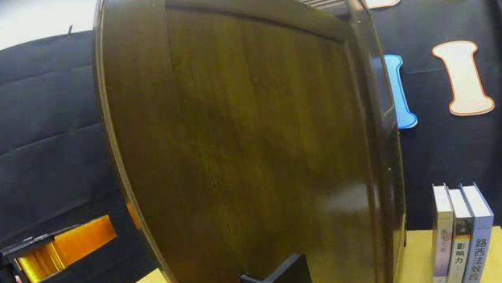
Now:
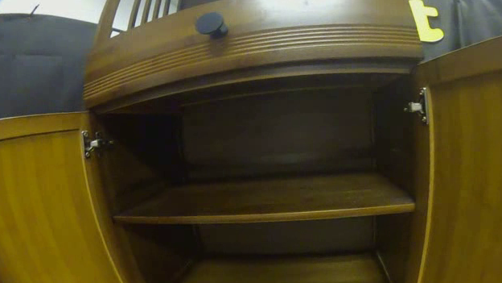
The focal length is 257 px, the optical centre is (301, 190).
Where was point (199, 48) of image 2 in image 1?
hidden
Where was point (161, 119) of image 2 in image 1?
hidden
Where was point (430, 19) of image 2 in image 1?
out of view
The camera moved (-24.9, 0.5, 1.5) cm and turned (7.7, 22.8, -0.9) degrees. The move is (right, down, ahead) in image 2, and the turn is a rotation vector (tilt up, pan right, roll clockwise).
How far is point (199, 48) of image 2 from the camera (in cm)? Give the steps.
Same point in image 1: hidden, so can't triangulate
Estimated depth ≈ 30.0 cm
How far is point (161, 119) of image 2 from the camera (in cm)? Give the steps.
Same point in image 1: hidden, so can't triangulate
Estimated depth ≈ 60.6 cm
